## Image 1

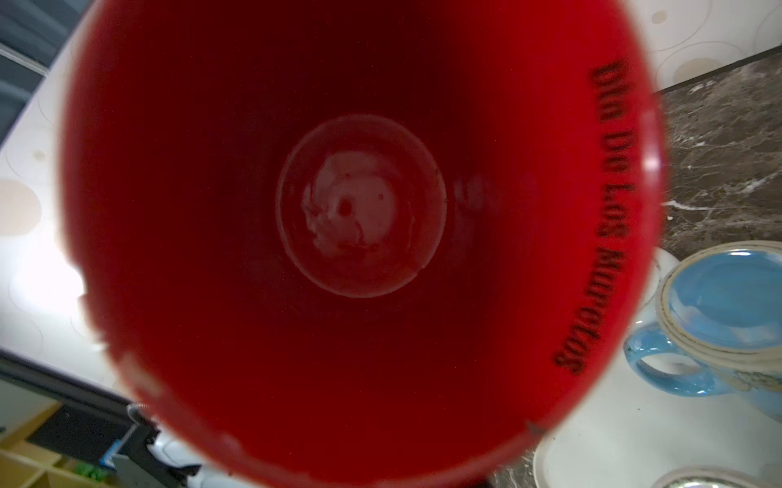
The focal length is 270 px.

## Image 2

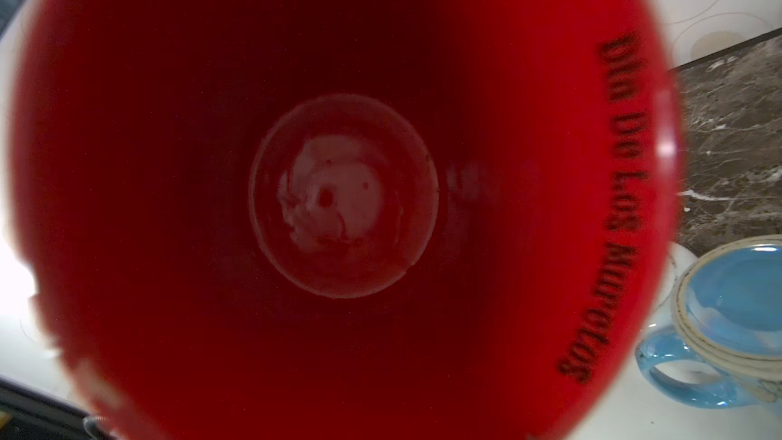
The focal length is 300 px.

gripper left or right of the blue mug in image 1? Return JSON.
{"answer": "left"}
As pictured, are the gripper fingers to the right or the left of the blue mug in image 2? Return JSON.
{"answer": "left"}
